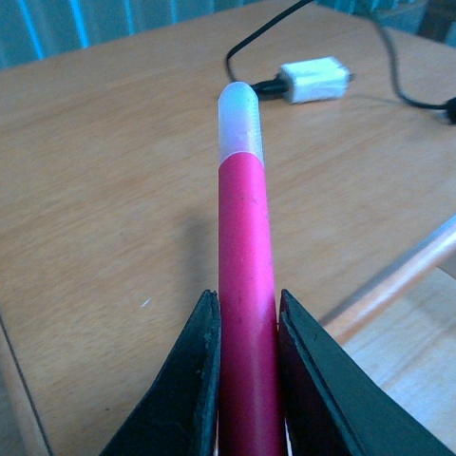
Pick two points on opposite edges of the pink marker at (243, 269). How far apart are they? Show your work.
True span ≈ 1.5 cm
Edges: (218, 269), (273, 269)
Span in pixels = 273 − 218 = 55 px
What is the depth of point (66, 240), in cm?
22.2
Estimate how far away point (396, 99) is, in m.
0.320
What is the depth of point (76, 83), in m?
0.376
